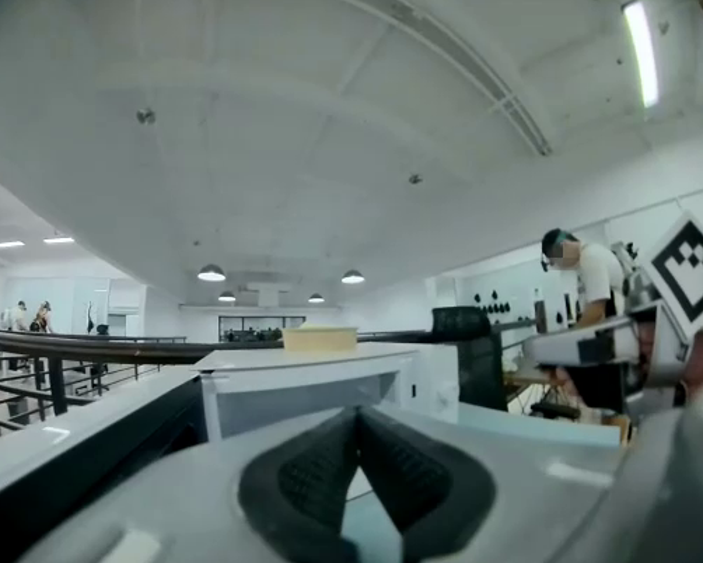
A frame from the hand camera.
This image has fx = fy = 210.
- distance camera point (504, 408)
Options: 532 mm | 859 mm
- 859 mm
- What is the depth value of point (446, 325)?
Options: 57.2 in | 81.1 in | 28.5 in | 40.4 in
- 40.4 in
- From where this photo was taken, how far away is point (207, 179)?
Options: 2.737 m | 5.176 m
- 2.737 m
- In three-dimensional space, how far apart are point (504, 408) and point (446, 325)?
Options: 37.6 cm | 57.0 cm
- 57.0 cm
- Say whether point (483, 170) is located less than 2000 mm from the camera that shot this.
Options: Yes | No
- No
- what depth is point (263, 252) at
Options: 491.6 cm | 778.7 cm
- 491.6 cm
